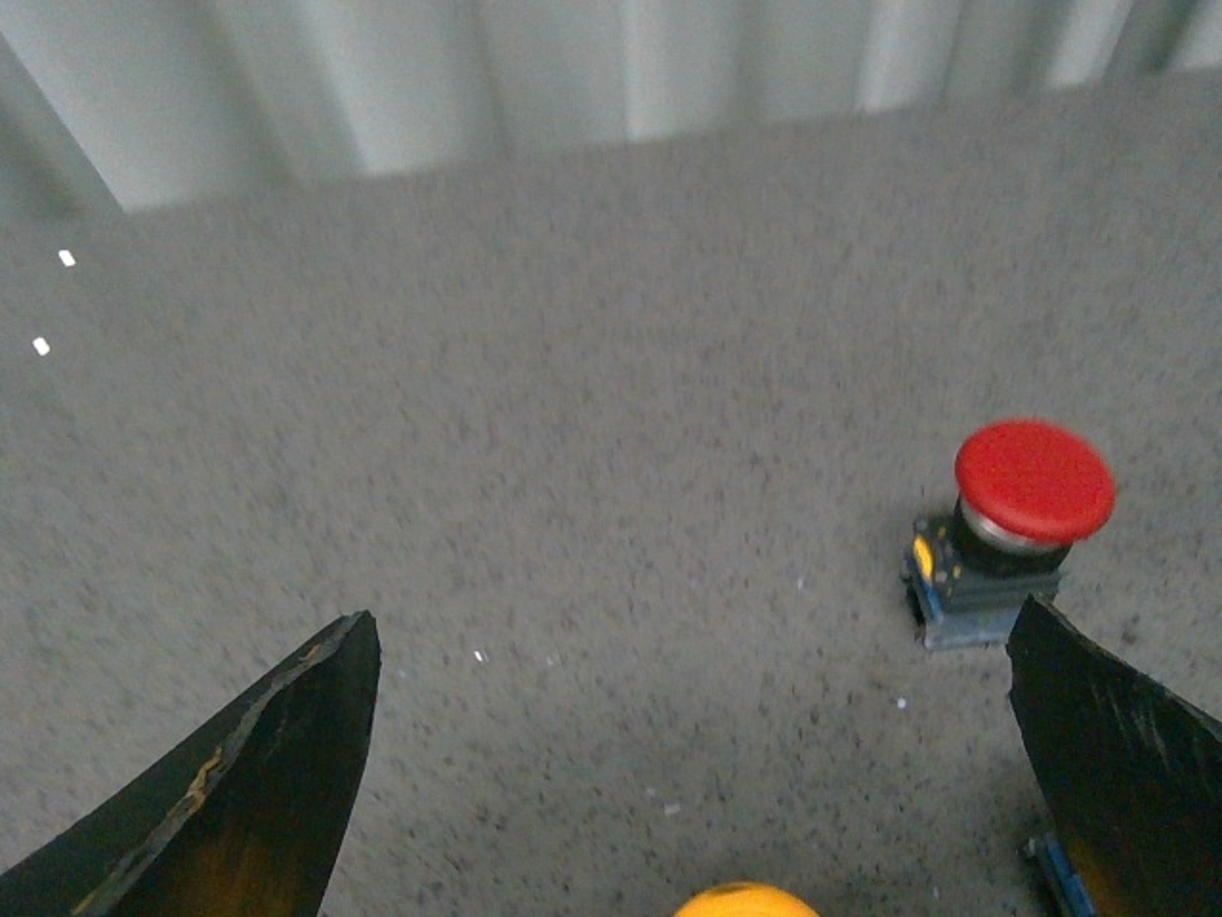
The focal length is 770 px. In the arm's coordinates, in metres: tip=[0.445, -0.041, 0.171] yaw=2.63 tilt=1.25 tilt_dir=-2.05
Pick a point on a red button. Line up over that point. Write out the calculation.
Red button: at (1032, 476)
Spot straight below the gripper: (686, 891)
Offset right in the image ≈ 0.093 m
Offset up in the image ≈ 0.075 m
Image right, in the arm's axes = (cos(yaw), sin(yaw)) = (cos(2.63), sin(2.63)) = (-0.872, 0.490)
Image up, in the arm's axes = (-sin(yaw), cos(yaw)) = (-0.490, -0.872)
Move = offset right * image right + offset up * image up = 0.093 * (-0.872, 0.490) + 0.075 * (-0.490, -0.872) = (-0.118, -0.020) m
Goal = tip + move = (0.445, -0.041) + (-0.118, -0.020) = (0.327, -0.061) m
Distance to move = sqrt((-0.118)^2 + (-0.020)^2) = 0.120 m
Lined up to begin with (within 0.02 m)? 0.120 >= 0.02, so no
